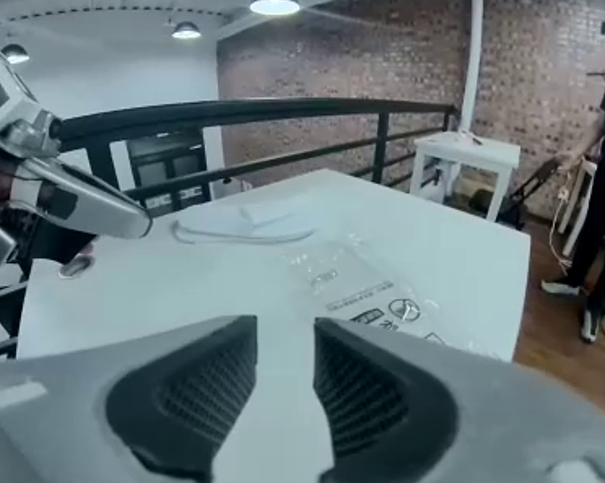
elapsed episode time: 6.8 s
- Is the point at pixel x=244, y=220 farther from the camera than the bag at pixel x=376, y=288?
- yep
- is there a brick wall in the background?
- Yes, there is.
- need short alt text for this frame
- Wrist view of an open gripper over a white table with a clear plastic bag and a flat white item on it.
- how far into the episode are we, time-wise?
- We're 6.8 s into the episode.
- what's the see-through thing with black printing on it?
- A clear plastic bag
